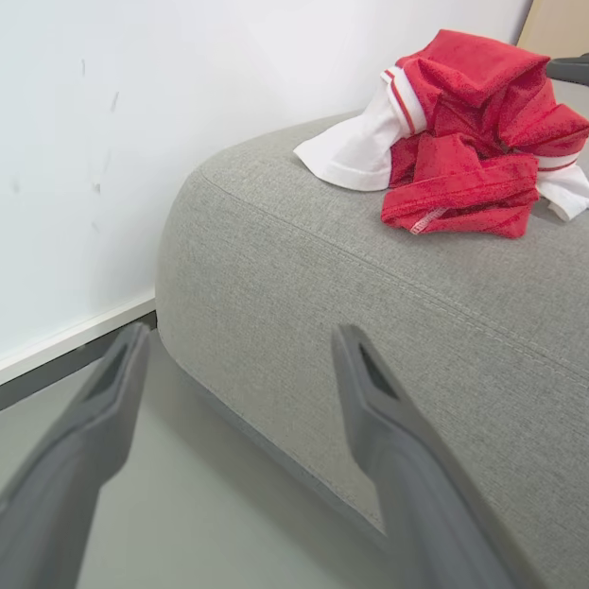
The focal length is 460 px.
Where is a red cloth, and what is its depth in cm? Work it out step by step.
Location: (498, 122)
Opposite edges: (480, 230), (499, 42)
Size in pixels = √((499 - 480)² + (230 - 42)²) = 189 px
Actual size ≈ 13.8 cm
Depth = focal length × actual size / size in pixels = 460 × 13.8 / 189 = 33.6 cm
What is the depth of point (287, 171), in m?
0.415
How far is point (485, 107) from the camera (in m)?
0.336
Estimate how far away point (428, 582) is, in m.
0.070
